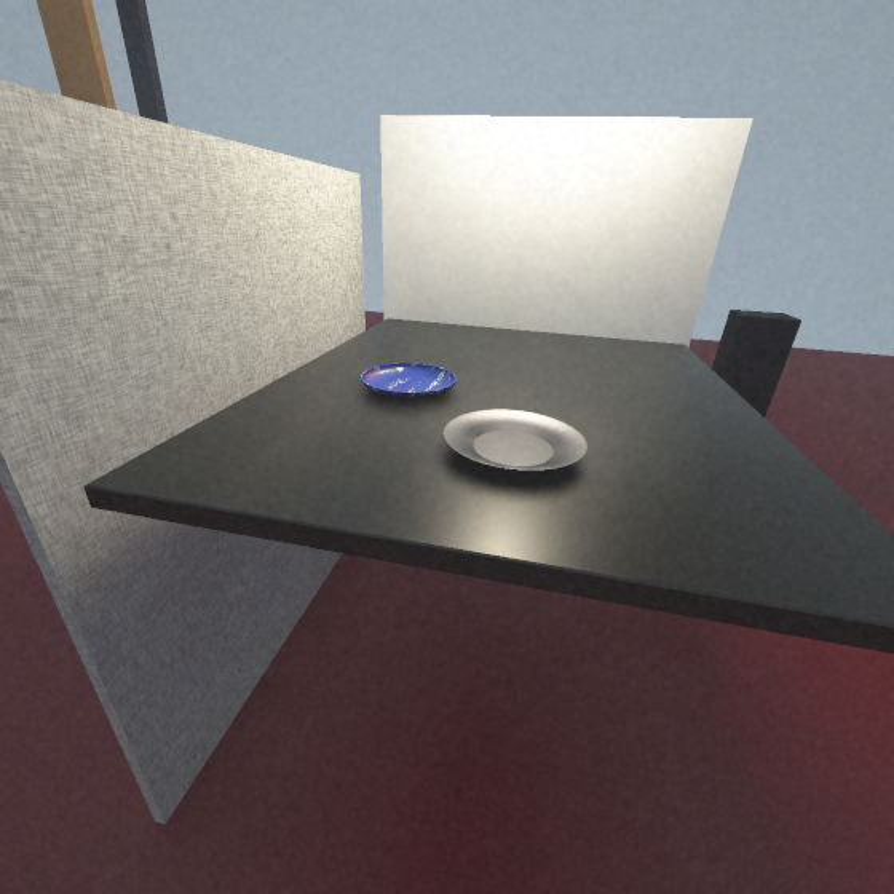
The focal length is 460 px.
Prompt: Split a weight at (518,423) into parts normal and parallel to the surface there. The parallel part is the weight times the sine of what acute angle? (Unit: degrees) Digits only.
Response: 22

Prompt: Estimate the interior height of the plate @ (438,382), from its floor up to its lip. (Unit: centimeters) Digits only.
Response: 1.6

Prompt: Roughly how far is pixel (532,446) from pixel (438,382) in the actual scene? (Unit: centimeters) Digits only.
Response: 28.2

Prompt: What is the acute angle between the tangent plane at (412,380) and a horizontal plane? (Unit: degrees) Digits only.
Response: 1

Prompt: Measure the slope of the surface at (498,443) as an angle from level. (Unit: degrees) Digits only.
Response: 0

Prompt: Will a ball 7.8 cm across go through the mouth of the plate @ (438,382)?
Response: Yes.

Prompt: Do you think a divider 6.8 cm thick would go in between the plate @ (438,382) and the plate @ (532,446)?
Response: Yes.

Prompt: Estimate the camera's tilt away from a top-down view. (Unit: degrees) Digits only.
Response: 64

